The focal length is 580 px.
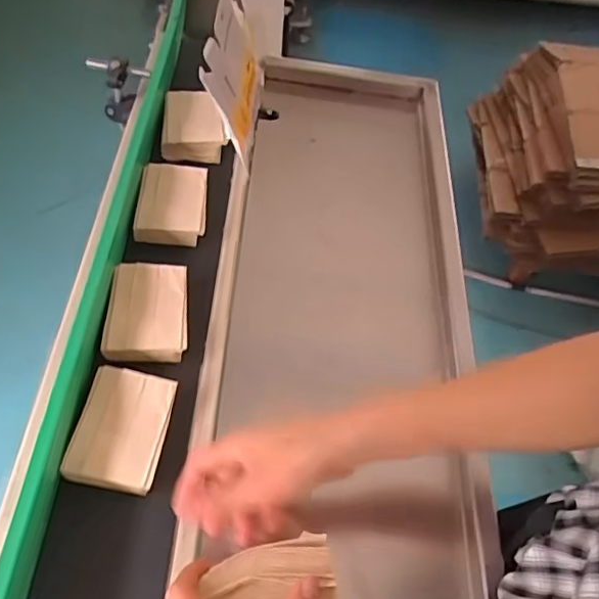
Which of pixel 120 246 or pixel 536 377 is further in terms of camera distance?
pixel 120 246

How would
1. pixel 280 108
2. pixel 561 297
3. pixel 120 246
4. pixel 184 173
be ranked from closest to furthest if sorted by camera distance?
pixel 120 246 → pixel 184 173 → pixel 280 108 → pixel 561 297

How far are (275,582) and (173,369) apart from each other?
0.787 feet

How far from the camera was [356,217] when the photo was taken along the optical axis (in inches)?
42.72

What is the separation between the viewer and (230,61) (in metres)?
0.735

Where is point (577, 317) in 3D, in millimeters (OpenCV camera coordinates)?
(842, 60, 1837)

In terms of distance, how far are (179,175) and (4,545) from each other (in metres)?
0.436

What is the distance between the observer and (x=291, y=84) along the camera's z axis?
882 millimetres

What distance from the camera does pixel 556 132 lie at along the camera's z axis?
166.8 cm

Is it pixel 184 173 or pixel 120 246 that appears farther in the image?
pixel 184 173

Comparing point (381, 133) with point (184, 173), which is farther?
point (381, 133)

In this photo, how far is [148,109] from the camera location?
753 millimetres

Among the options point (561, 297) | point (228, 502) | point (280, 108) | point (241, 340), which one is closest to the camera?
point (228, 502)

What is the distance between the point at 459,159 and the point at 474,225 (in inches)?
7.67

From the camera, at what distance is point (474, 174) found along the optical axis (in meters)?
1.742

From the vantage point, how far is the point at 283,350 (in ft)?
4.021

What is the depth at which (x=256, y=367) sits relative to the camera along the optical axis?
4.018 ft

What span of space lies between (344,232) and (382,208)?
81 millimetres

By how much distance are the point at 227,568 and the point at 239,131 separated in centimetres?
54.3

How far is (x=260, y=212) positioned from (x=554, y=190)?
90.3 centimetres

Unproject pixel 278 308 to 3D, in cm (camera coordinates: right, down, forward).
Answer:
(-4.5, 2.0, 117.7)

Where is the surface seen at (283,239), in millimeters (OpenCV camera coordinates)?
(-32, -110, 1099)

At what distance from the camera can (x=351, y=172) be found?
1.017 m
